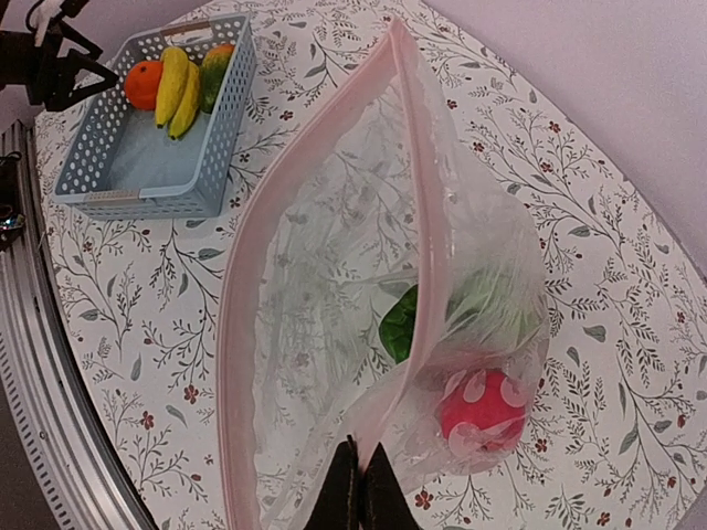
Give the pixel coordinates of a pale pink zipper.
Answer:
(238, 331)

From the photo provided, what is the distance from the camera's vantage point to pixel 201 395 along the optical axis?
1.114 ft

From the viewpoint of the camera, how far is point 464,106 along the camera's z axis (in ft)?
1.47

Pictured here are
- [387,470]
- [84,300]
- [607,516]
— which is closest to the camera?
[387,470]

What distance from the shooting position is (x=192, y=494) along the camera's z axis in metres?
0.30

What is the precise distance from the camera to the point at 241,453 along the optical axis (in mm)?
331

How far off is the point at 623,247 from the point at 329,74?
444mm

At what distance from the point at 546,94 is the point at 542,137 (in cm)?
9.6

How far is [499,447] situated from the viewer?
28.6cm

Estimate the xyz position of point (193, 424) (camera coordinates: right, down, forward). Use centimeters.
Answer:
(-16.2, 16.2, 33.0)

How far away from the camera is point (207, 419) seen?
1.089 ft

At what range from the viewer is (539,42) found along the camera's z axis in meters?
0.42

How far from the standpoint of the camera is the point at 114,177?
0.43m

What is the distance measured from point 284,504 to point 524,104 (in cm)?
56.0

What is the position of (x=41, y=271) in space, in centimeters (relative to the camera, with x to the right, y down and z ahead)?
(-43.4, 1.2, 39.5)

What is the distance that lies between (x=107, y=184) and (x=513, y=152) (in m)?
0.53

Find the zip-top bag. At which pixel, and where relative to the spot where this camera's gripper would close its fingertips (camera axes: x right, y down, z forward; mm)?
(320, 276), offset (-36, -38, 289)

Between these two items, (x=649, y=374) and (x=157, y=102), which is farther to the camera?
(x=157, y=102)

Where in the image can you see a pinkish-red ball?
(481, 409)
